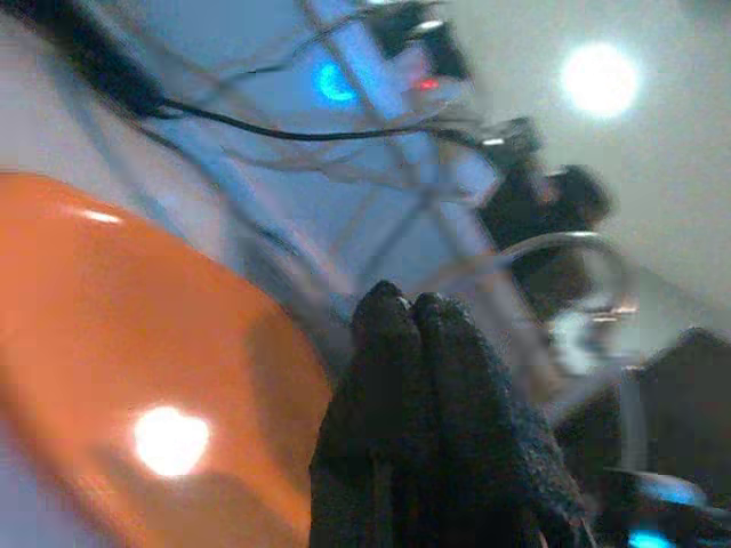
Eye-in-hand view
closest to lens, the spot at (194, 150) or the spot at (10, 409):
The spot at (10, 409).
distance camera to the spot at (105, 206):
22.6cm.
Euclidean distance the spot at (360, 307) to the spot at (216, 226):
33.4cm.
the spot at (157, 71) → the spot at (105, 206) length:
26.4cm.
